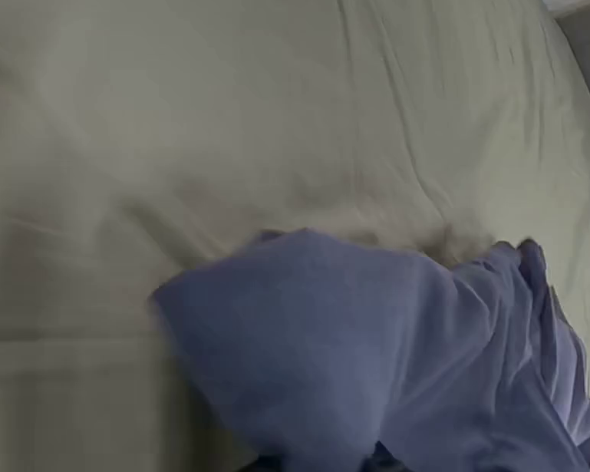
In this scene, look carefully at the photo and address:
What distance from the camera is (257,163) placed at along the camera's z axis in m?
0.158

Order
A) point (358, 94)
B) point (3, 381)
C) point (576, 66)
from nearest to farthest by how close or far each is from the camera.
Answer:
point (3, 381) < point (358, 94) < point (576, 66)

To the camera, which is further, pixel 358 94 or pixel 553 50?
pixel 553 50

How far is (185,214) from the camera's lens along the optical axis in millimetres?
133

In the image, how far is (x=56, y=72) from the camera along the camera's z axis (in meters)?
0.110

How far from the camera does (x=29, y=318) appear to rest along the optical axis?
9.6 cm

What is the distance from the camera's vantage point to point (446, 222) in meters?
0.251

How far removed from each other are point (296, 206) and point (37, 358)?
10.6cm

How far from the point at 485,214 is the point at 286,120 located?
0.632 ft

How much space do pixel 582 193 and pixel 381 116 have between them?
1.994ft

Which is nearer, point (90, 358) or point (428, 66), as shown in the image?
point (90, 358)

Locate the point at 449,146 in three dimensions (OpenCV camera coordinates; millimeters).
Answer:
(103, -61, 276)

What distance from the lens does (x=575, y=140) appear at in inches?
26.67

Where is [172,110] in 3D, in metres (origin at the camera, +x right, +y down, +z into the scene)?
(-0.041, -0.041, 0.136)

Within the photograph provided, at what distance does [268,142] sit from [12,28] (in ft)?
0.323

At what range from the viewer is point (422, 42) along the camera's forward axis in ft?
0.931

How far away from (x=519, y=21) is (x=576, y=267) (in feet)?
1.306

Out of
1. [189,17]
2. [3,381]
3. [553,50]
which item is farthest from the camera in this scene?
[553,50]

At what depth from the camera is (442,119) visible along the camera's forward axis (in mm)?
277

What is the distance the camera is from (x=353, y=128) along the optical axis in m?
0.203

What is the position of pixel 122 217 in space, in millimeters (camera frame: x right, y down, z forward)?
(-49, -6, 119)

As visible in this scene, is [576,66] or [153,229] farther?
[576,66]

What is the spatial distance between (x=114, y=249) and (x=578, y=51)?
4.655 feet
